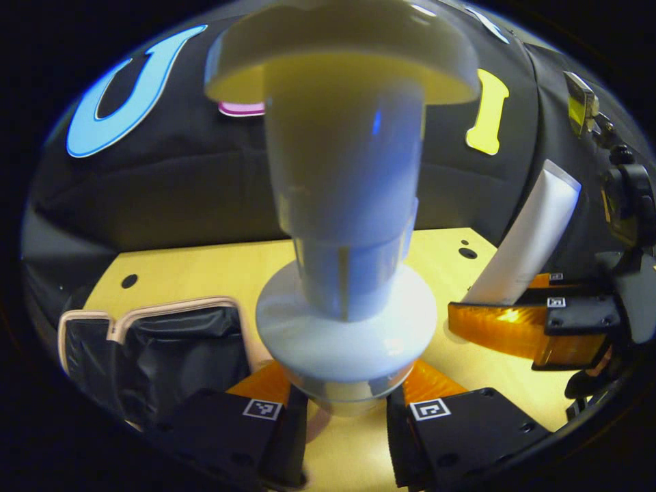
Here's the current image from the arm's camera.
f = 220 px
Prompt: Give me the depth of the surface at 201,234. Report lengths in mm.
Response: 460mm

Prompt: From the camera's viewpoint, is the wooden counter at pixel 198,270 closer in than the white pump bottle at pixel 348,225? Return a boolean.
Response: false

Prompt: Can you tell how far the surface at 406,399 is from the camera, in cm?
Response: 6.6cm

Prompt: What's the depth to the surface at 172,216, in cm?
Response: 39.7cm

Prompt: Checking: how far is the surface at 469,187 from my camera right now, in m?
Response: 0.517m

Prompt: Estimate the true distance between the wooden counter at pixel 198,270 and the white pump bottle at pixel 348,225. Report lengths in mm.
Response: 497mm

